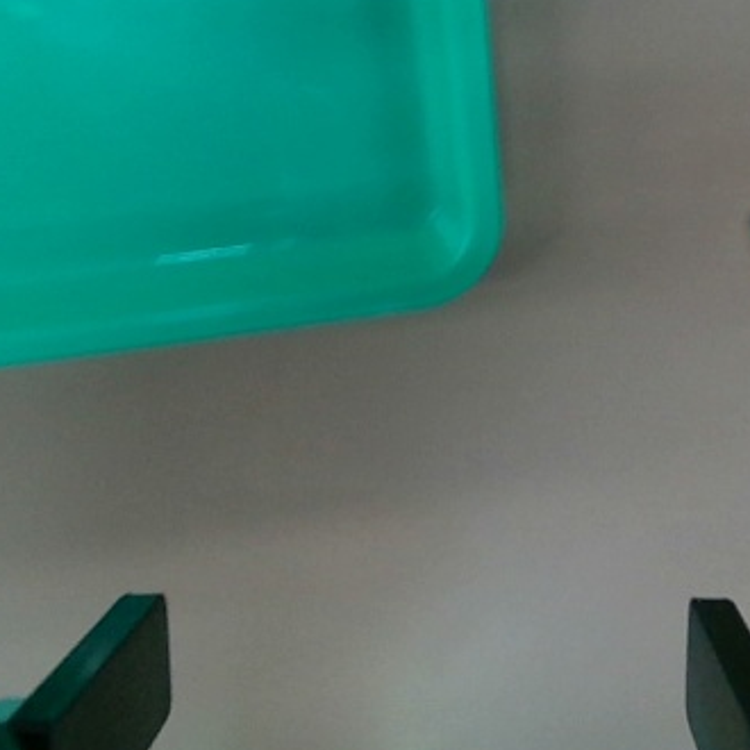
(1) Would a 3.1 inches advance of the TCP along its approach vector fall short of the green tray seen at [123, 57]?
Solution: yes
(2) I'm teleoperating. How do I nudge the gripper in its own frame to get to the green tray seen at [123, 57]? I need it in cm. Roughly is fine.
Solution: left by 13 centimetres; up by 13 centimetres; forward by 18 centimetres
